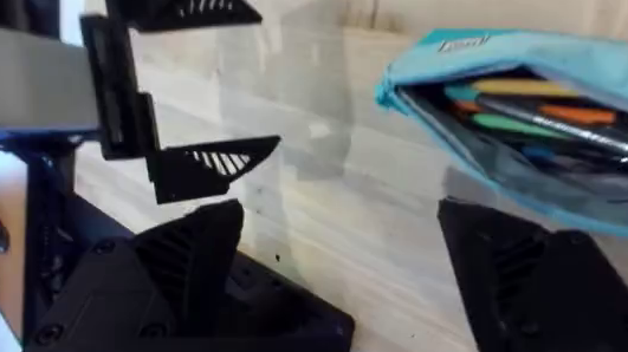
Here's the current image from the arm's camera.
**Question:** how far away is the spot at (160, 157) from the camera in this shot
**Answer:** Looking through the camera, the spot at (160, 157) is about 32.5 cm away.

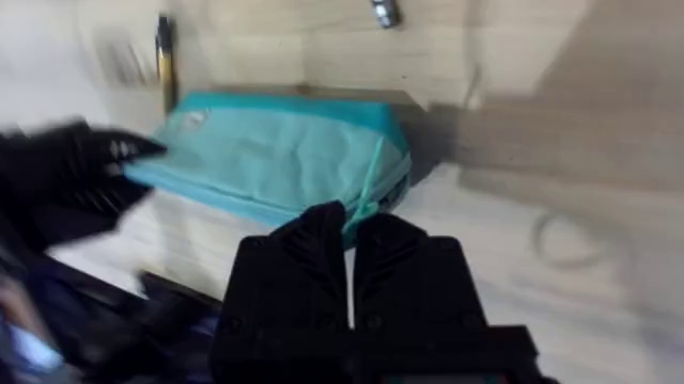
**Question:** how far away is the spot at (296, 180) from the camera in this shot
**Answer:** Looking through the camera, the spot at (296, 180) is about 23.7 cm away.

